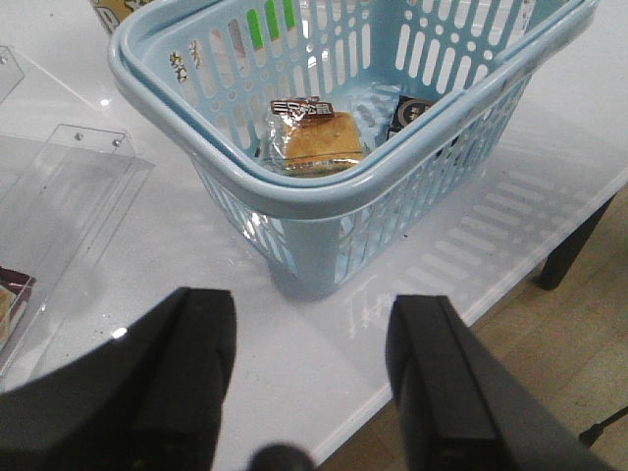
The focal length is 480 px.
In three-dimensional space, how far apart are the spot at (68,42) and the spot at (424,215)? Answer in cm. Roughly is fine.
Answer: roughly 53 cm
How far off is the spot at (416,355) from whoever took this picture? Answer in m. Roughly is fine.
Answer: roughly 0.09 m
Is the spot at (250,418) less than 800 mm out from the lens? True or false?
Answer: true
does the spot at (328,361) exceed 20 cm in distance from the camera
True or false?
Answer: true
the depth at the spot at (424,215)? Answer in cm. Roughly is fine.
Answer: roughly 45 cm
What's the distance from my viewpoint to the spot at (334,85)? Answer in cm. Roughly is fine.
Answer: roughly 52 cm
